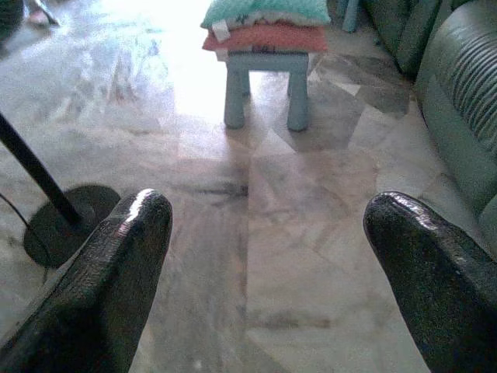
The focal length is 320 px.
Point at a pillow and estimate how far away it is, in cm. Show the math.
Pixel: (268, 36)
Endpoints: (207, 37), (325, 38)
Span in pixels = √((325 − 207)² + (38 − 37)²) = 118 px
Real span ≈ 40.2 cm
Depth = focal length × real span / span in pixels = 320 × 40.2 / 118 = 109.0 cm
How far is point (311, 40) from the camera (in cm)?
106.8
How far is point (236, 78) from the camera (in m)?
1.178
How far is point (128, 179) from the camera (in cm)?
113.5
